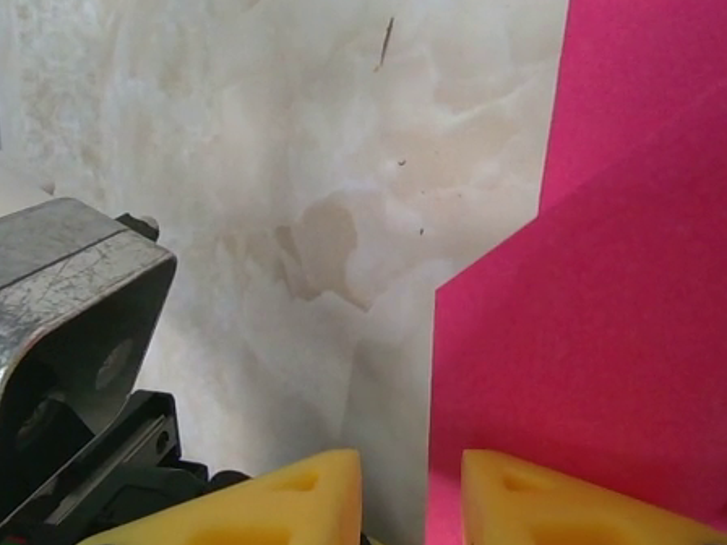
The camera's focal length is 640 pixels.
- In this picture, how far from the camera is the paper @ <669, 281>?
- 7.6 cm.
- Estimate the camera's range to the point at <104, 271>.
- 9.8 cm.
- i need the depth for the point at <568, 321>
- 8.4 cm.
- How do the point at <411, 536> and the point at <724, 505> compare, which is closer to the camera?
- The point at <724, 505>.
- Camera distance of the point at <505, 498>?
- 7.4 cm.
- Find the distance between the point at <547, 158> and the camera.
- 10.3 cm.
- Estimate the true distance between the paper @ <669, 281> and the point at <411, 536>.
- 9.8 cm.
